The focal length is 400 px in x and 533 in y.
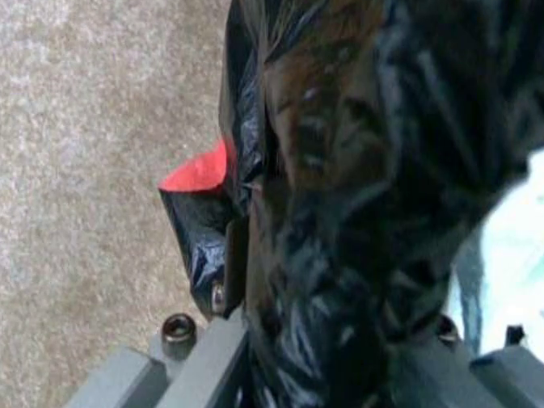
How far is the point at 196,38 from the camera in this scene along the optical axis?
13.57 inches

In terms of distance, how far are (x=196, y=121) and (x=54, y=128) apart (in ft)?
0.388

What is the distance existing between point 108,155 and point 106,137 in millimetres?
12

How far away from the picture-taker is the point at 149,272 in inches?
11.60

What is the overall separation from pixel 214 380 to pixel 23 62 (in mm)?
338

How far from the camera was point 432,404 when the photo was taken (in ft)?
0.294

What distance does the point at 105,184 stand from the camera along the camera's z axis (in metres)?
0.308

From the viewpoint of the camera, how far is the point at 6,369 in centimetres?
27.1

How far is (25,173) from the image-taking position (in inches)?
12.05

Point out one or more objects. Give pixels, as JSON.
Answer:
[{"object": "red scrap", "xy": [200, 173]}, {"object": "black bag", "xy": [358, 163]}]

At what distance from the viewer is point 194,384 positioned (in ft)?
0.284

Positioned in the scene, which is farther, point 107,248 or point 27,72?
point 27,72

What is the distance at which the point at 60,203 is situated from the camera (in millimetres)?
302

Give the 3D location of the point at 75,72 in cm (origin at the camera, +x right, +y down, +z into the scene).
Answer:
(-17.0, -8.5, 33.0)

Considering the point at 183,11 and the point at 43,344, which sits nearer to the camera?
the point at 43,344

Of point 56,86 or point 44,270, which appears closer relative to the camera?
point 44,270

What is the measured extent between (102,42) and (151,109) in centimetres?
6.9

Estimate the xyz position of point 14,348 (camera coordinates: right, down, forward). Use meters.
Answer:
(-0.189, 0.080, 0.275)
